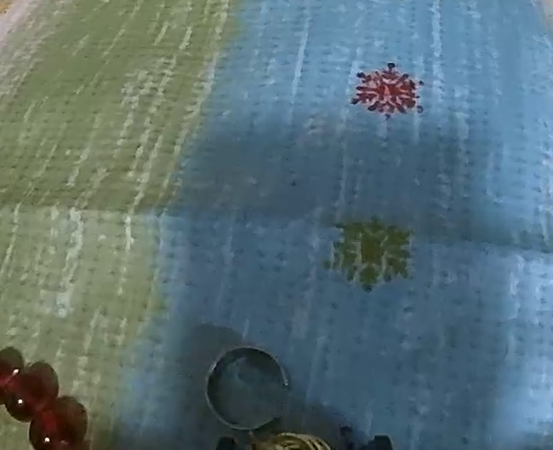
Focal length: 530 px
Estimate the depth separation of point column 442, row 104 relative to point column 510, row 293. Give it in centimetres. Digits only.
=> 3.2
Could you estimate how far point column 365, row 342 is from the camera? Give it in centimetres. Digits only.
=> 12.6
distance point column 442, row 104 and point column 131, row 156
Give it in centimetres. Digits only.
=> 9.9
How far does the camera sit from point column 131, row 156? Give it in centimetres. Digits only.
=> 16.2
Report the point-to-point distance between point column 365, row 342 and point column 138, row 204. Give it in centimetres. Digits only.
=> 7.7
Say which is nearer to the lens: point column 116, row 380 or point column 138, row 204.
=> point column 116, row 380
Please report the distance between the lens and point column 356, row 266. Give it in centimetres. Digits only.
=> 13.6
